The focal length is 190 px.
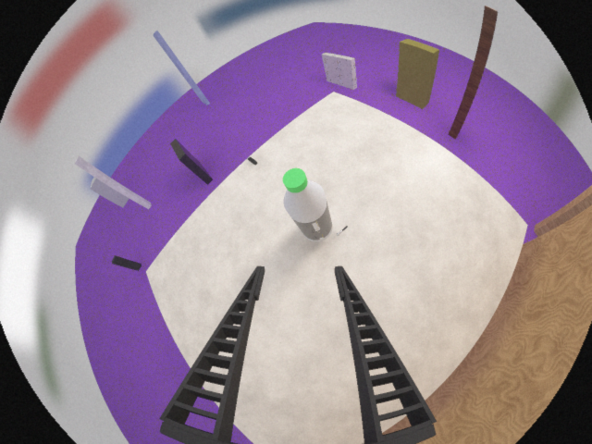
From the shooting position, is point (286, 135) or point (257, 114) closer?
point (286, 135)

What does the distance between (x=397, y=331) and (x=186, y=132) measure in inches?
117.58

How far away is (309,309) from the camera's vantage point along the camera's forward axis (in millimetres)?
350

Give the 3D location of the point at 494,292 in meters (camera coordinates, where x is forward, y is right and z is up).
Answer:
(0.242, 0.433, -0.154)

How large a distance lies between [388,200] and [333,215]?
12.8cm

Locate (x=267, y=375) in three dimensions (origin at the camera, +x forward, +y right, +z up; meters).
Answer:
(0.315, -0.059, -0.321)

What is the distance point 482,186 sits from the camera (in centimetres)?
32.6

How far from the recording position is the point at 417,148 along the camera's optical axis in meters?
0.411

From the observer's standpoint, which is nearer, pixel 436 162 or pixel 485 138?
pixel 436 162

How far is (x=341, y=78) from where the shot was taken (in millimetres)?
1648

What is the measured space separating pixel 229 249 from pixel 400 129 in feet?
1.825

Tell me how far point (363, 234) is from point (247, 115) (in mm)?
2114

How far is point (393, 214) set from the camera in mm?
373

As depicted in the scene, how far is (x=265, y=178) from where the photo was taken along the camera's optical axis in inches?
19.37

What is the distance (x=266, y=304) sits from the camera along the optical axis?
374mm

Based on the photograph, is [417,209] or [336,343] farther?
[417,209]

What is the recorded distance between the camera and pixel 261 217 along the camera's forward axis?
0.451m

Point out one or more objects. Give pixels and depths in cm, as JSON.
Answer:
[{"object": "bottle", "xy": [307, 205], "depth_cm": 26.4}]
